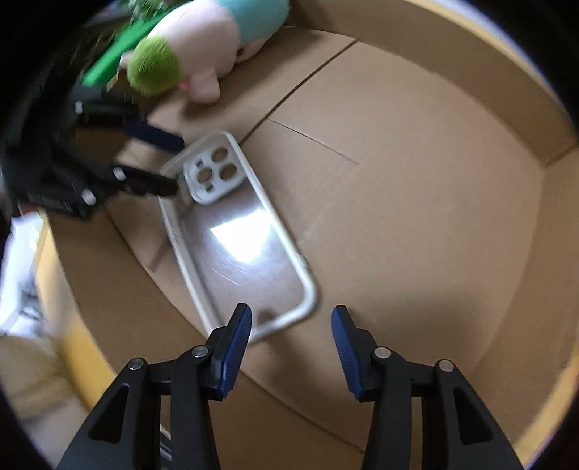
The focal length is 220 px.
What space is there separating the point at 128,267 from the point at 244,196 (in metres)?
0.122

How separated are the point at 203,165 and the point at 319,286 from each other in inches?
5.52

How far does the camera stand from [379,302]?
137mm

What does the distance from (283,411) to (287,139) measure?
0.684 feet

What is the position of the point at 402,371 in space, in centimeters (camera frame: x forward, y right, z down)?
(6.3, 3.9, 4.2)

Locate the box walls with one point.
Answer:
(470, 72)

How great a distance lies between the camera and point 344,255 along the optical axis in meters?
0.146

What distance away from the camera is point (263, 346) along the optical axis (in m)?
0.149

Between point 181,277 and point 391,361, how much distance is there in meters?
0.162

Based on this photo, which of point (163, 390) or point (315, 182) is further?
point (315, 182)

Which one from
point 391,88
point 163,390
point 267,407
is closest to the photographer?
point 163,390

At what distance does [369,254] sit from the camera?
0.469 feet

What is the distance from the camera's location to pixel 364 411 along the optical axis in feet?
0.415

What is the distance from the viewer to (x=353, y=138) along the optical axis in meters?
0.156

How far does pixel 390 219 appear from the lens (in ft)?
0.468

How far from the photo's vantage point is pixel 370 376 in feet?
0.220

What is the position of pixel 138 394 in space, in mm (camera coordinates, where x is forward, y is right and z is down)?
(50, -50, 48)

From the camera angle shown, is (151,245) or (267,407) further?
(151,245)
